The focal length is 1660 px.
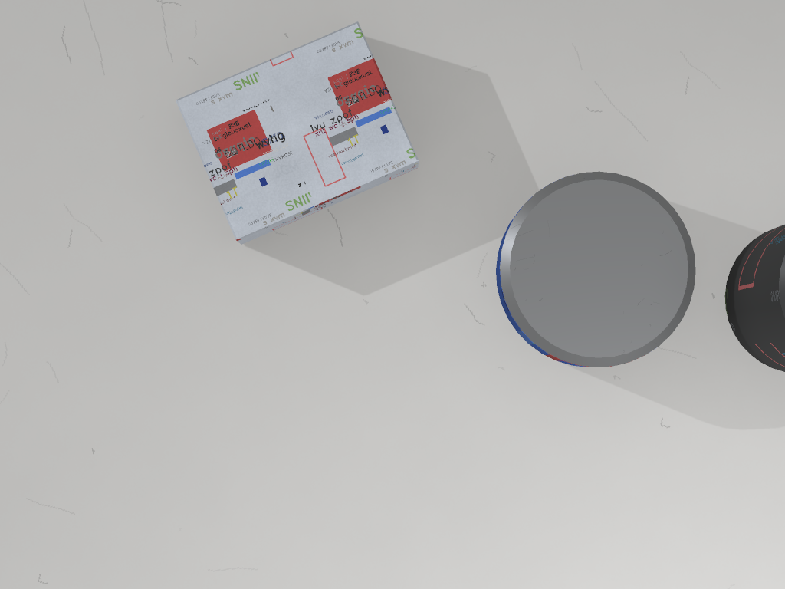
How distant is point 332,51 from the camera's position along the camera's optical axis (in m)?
0.73

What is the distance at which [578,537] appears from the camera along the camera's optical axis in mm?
747

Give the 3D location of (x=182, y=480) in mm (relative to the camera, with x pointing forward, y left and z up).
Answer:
(748, 95, -84)

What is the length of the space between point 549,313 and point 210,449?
0.541ft

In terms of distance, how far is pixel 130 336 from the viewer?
751 millimetres

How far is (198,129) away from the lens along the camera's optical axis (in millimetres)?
725

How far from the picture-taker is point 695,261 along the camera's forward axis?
75.2cm

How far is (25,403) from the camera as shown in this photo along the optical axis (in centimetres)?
74.9

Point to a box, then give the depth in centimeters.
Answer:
[298, 133], 72.5 centimeters

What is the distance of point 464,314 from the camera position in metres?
0.75

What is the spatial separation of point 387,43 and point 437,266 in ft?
0.34

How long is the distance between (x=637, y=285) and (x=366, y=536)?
16.5cm

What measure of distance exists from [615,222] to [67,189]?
0.810 feet

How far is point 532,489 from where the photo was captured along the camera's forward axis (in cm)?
74.8

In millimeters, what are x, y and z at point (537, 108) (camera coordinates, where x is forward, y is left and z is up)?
(755, -66, 84)
